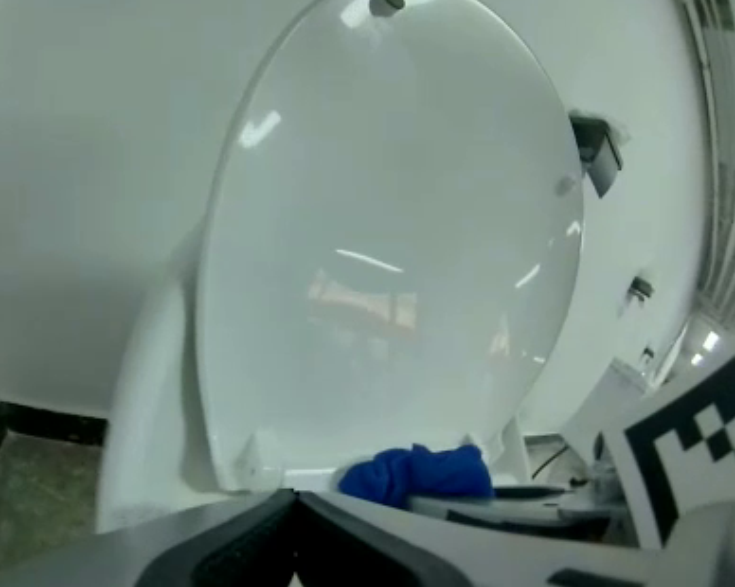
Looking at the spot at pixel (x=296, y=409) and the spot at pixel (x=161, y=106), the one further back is the spot at pixel (x=161, y=106).
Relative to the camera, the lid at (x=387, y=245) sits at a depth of 18.7cm.
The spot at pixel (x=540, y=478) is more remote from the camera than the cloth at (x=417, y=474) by 86.0cm.
